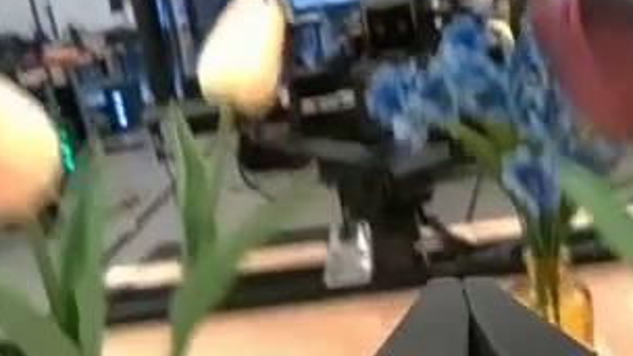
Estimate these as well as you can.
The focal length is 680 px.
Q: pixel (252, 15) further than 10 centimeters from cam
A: yes
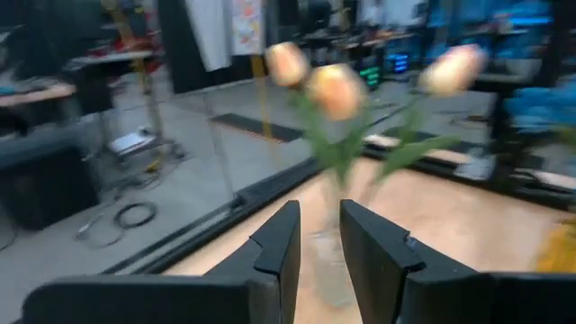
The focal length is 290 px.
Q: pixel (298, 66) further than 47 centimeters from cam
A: no
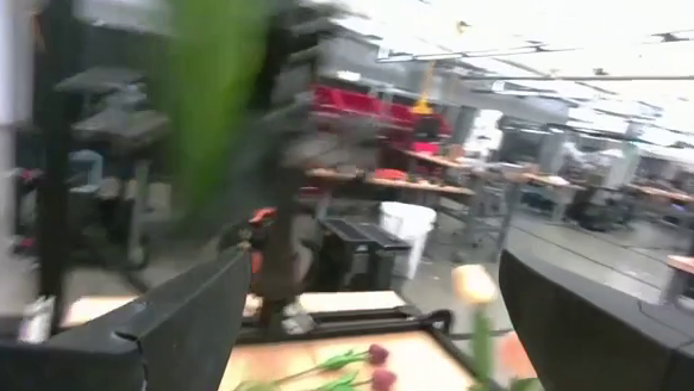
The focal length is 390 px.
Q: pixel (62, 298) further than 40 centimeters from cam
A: yes
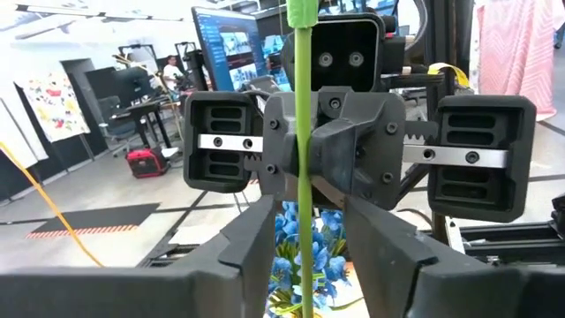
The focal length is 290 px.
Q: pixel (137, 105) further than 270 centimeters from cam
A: yes
